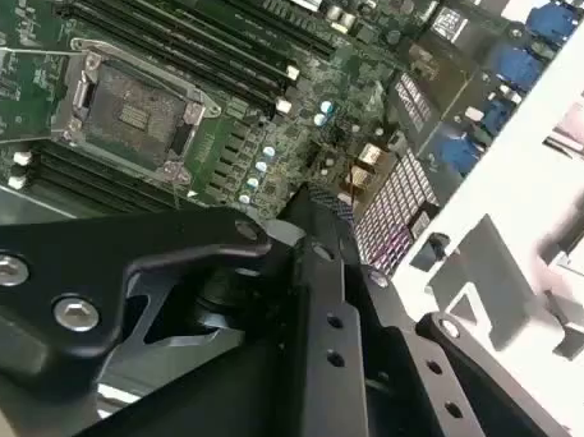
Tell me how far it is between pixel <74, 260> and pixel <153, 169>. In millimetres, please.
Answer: ~294 millimeters
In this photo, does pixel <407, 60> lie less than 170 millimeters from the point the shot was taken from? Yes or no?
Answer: no
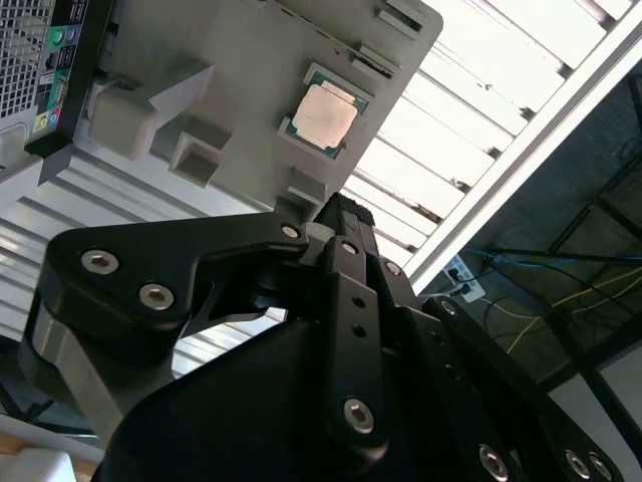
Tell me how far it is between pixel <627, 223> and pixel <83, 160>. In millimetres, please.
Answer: ~1430 millimeters
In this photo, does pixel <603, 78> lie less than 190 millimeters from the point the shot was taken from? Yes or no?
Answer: no
